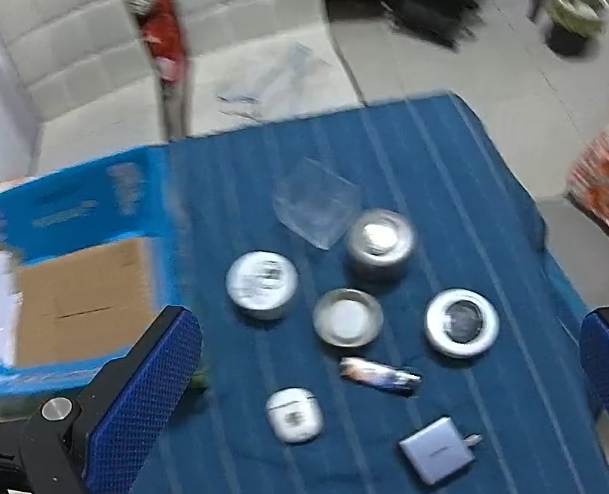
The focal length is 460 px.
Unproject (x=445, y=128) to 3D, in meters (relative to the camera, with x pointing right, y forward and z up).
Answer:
(0.188, 0.577, 0.159)

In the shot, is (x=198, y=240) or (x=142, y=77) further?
(x=142, y=77)

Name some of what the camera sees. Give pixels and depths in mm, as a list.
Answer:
- silver can [380,244]: 473 mm
- small lighter-like tube [380,374]: 449 mm
- white round tin [261,282]: 486 mm
- white-rimmed black disc [462,323]: 445 mm
- white earbud case [294,413]: 438 mm
- shallow metal dish [347,317]: 471 mm

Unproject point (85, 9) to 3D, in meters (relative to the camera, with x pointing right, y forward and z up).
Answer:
(-0.611, 0.982, 0.581)

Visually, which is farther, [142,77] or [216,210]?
[142,77]

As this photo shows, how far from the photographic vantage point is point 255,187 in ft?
1.891

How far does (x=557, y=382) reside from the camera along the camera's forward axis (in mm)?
412

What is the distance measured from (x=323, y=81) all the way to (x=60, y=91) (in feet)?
2.544

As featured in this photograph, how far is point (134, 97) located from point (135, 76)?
72mm

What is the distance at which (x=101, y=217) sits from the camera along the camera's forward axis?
0.560 m

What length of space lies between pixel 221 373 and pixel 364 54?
1548 mm

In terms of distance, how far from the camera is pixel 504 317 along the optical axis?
455 mm

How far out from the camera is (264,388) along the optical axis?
46.6cm

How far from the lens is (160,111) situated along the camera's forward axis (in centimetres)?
111.2

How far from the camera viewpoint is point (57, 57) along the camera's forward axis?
1054mm

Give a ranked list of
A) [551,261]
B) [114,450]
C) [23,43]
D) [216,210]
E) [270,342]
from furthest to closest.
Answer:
[23,43] → [551,261] → [216,210] → [270,342] → [114,450]

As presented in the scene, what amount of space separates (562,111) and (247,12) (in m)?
1.174

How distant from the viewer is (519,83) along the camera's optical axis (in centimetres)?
151.8
